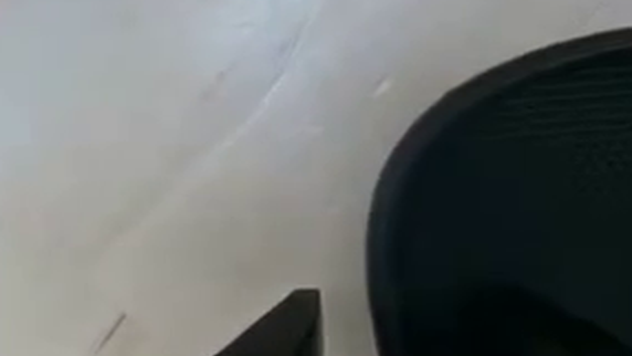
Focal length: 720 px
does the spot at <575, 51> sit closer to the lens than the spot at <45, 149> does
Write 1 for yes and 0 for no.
1
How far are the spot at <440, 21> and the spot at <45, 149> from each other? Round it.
approx. 3 inches
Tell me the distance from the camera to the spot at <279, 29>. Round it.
approx. 5 inches
